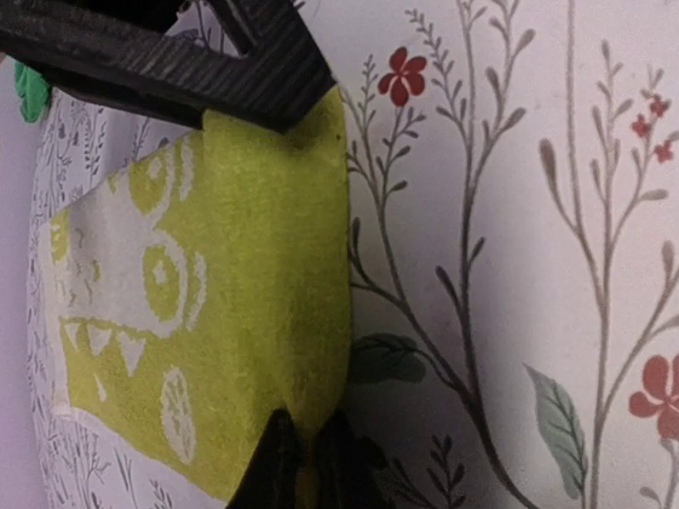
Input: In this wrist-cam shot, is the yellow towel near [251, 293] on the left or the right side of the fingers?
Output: left
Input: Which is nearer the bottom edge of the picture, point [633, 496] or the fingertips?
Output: point [633, 496]
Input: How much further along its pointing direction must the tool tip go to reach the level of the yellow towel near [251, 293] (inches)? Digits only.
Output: 0.4
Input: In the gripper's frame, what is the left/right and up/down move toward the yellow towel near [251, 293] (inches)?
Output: left by 0.5 / up by 1.3
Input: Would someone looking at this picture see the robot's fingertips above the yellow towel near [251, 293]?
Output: no
